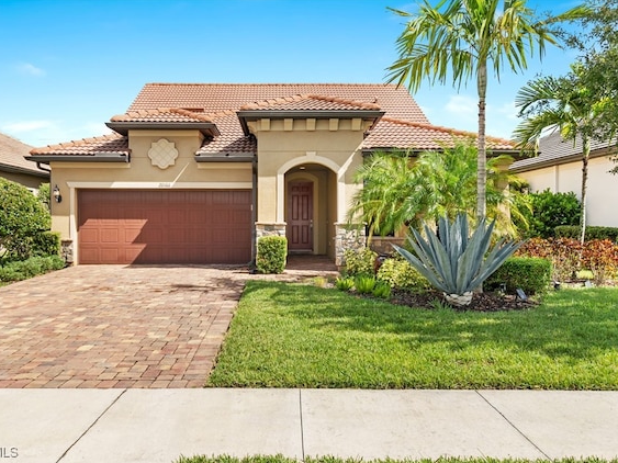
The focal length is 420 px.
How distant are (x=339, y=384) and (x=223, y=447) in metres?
1.51

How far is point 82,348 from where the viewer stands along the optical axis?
18.2 feet

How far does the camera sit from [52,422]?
3563 mm

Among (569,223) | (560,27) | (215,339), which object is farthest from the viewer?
(569,223)

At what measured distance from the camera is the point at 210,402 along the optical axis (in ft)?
13.2

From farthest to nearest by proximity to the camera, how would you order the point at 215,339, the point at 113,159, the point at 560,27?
1. the point at 113,159
2. the point at 560,27
3. the point at 215,339

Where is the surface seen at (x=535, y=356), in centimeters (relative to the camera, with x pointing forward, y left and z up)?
(519, -274, -151)

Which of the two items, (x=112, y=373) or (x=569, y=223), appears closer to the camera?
(x=112, y=373)

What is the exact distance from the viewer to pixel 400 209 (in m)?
9.81

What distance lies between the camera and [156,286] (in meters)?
9.98

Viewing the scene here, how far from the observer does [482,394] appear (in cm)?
427

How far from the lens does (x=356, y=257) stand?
1115 centimetres

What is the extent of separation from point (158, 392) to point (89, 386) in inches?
31.5

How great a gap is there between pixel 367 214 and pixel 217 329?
5428 millimetres

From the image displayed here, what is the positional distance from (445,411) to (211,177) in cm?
1150

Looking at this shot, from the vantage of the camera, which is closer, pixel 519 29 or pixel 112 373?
pixel 112 373

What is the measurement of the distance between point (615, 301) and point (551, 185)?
37.9ft

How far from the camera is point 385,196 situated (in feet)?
32.6

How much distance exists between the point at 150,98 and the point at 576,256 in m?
17.2

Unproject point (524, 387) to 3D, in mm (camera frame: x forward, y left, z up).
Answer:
(4434, -2228, -1622)

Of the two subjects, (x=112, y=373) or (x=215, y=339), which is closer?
(x=112, y=373)

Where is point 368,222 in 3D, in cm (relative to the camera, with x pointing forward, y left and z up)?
(1106, -155, 25)

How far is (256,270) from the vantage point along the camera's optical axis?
12.2m
